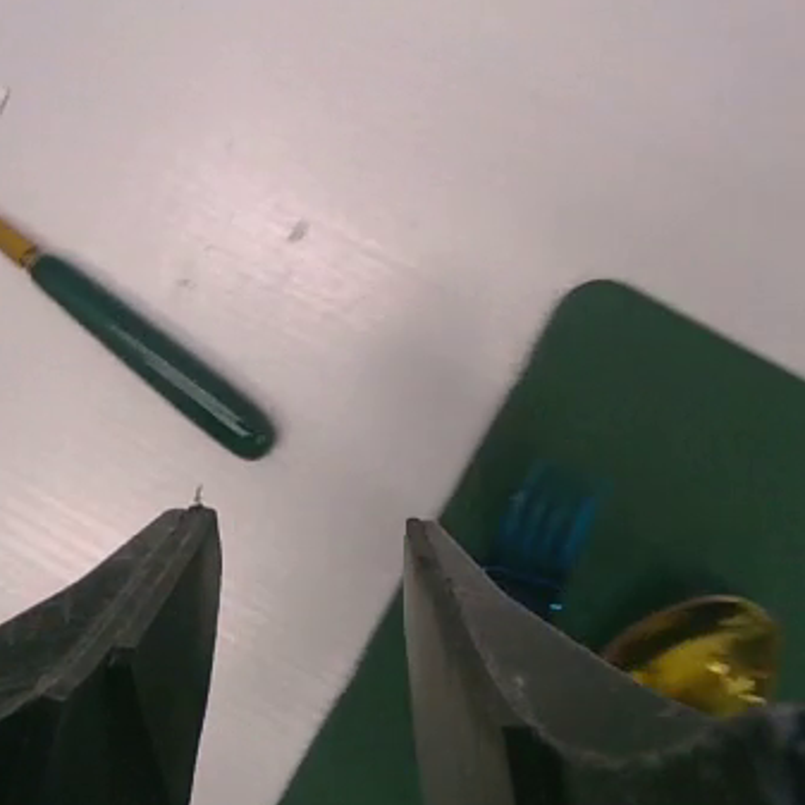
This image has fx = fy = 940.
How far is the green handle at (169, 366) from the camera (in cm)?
26.1
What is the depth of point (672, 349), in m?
0.250
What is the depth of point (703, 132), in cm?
24.5
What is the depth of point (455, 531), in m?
0.261
